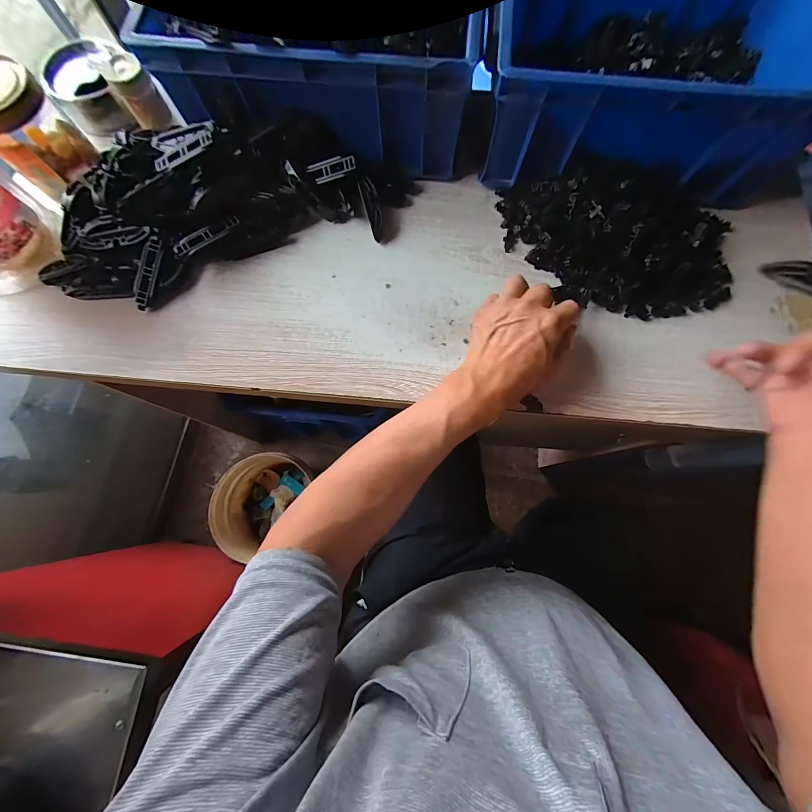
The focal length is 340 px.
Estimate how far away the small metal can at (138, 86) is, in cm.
42.1
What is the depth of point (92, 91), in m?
0.411
